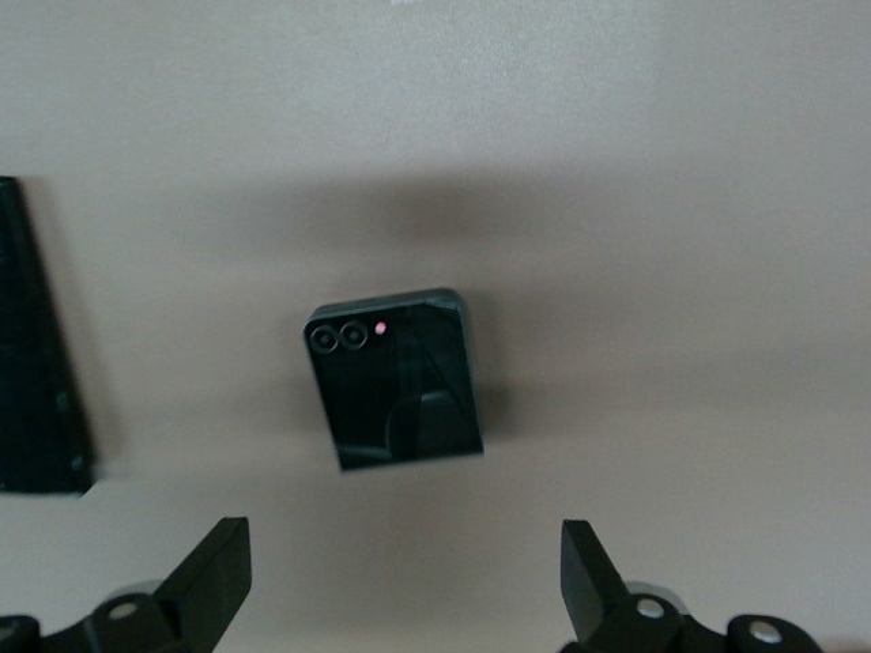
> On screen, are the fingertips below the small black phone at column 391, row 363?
Yes.
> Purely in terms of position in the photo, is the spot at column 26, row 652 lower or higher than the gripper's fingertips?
In the photo, the spot at column 26, row 652 appears lower than the gripper's fingertips.
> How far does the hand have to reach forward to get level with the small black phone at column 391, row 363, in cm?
6.4 centimeters or so.
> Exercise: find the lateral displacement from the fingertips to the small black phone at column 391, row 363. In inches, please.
It's 0.4 inches to the left.
